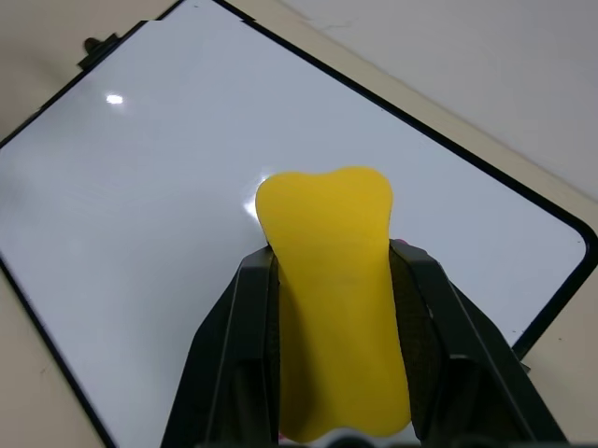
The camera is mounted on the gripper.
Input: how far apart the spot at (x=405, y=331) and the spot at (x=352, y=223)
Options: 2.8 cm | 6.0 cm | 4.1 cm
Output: 2.8 cm
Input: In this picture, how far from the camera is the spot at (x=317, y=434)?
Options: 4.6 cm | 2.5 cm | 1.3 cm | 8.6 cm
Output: 8.6 cm
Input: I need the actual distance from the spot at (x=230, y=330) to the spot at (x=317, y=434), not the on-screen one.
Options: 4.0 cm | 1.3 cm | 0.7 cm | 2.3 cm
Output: 4.0 cm
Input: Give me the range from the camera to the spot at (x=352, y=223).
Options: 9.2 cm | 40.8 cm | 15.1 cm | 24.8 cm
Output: 9.2 cm
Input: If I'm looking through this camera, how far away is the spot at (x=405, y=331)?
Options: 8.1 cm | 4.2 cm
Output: 8.1 cm
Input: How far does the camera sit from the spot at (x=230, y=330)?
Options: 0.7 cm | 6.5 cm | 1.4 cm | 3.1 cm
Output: 6.5 cm
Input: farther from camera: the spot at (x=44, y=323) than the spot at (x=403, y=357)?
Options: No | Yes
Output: Yes
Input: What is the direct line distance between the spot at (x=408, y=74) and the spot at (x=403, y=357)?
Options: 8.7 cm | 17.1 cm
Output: 17.1 cm
